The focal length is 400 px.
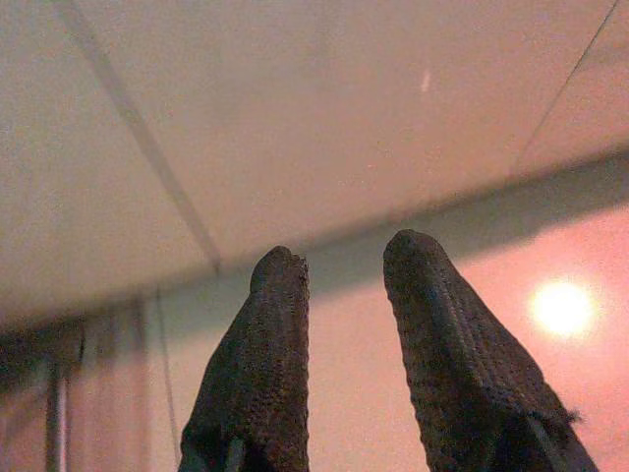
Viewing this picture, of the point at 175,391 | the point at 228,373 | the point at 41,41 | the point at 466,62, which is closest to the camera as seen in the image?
the point at 228,373

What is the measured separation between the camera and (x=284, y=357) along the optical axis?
0.064 m

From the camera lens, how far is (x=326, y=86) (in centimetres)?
44.2

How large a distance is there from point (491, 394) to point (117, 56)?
15.96 inches

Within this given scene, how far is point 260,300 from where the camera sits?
0.074 metres

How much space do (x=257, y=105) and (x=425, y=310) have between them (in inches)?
16.01

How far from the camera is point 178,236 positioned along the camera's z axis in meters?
0.596

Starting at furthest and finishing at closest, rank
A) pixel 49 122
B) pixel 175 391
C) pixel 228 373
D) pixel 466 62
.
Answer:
pixel 175 391, pixel 466 62, pixel 49 122, pixel 228 373

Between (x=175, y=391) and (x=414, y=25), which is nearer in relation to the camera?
(x=414, y=25)

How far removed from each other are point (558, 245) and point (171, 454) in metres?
0.854

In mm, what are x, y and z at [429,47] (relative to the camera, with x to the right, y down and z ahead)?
(124, -211, 440)

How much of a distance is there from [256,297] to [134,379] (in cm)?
81.6

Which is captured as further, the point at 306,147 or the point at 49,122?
the point at 306,147

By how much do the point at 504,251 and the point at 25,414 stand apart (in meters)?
0.992

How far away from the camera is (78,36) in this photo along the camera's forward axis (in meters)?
0.332

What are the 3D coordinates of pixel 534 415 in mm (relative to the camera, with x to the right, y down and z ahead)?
(30, 25, 54)

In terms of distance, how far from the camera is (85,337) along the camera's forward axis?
2.684ft

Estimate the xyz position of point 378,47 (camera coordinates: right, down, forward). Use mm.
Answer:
(64, -201, 420)

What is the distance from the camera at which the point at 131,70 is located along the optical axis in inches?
14.46

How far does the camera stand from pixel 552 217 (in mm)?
862

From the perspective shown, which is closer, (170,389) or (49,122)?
(49,122)

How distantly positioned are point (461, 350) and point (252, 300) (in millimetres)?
38

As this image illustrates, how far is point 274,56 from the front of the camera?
15.54 inches
